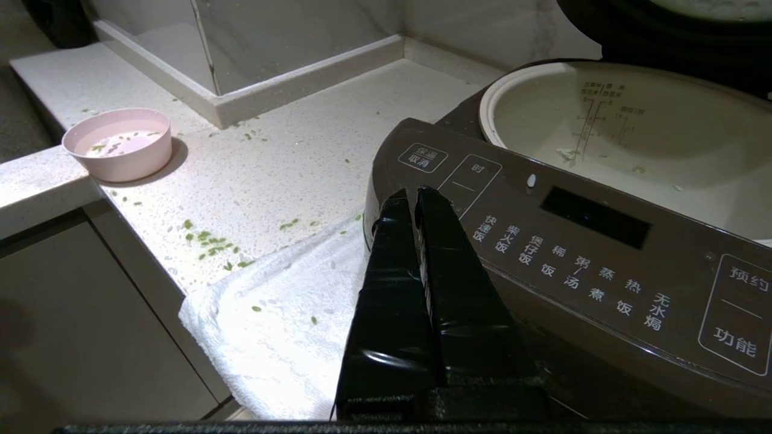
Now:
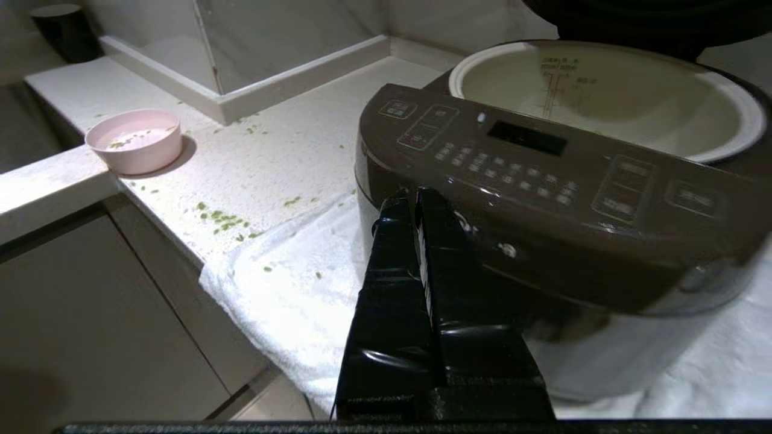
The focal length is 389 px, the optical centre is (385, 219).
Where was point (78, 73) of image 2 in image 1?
[68, 60]
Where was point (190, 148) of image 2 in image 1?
[181, 154]
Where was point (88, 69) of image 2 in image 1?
[80, 56]
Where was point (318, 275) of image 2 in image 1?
[314, 319]
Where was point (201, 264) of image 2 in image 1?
[182, 295]
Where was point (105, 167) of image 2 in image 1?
[85, 172]
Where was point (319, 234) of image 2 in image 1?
[318, 268]
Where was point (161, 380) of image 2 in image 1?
[144, 391]
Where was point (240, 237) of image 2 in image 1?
[228, 266]
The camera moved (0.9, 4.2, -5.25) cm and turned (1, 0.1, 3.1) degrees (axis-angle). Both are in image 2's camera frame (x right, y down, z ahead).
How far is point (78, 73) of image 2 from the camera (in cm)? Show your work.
Match in image 1: (68, 60)
Lens distortion: small
Corrected for the turn = (68, 60) rotated by (-1, -0.1, -3.1) degrees = (61, 85)
Disparity in x = 61 - 78 = -17 px
Pixels from centre = 61 - 385 = -324 px
Depth = (focal length * move right - pixels from centre * move ahead) / disparity = (389 * 0.9 - (-324) * (-5.25)) / (-17) = (350.1 - 1701) / (-17) = -1350.9 / (-17) = 79.5 cm
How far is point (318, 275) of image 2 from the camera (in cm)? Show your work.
Match in image 1: (314, 319)
Lens distortion: small
Corrected for the turn = (314, 319) rotated by (-1, -0.1, -3.1) degrees = (319, 330)
Disparity in y = 330 - 275 = 55 px
Pixels from centre = 330 - 219 = 111 px
Depth = (focal length * move down - pixels from centre * move ahead) / disparity = (389 * 4.2 - 111 * (-5.25)) / 55 = (1633.8 - (-582.75)) / 55 = 2216.55 / 55 = 40.3 cm
